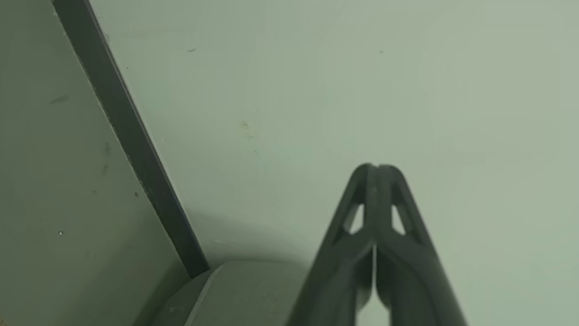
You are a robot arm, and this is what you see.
Query: So how far away from us is the spot at pixel (344,154) in this picture?
Options: 30.0 cm | 64.2 cm | 137.4 cm | 294.2 cm
Result: 64.2 cm
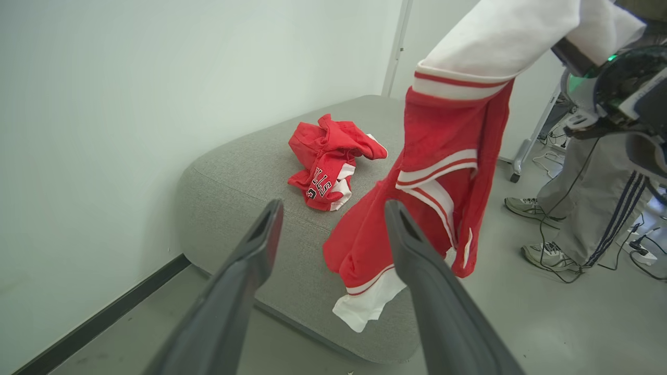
Query: So how far away from us is the lettered garment at (325,162) in this picture?
Options: 40.0 cm | 20.4 cm | 10.4 cm
Result: 40.0 cm
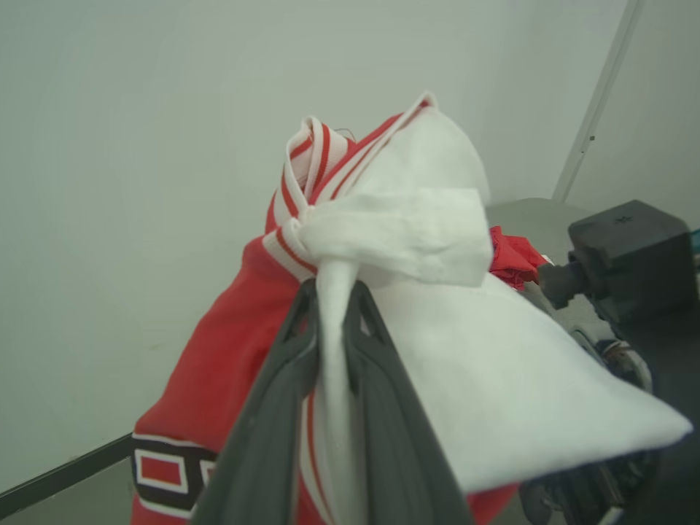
Query: So how far away from us is the spot at pixel (148,262) in this picture?
Options: 24.7 cm | 12.9 cm | 47.3 cm | 6.8 cm
Result: 47.3 cm
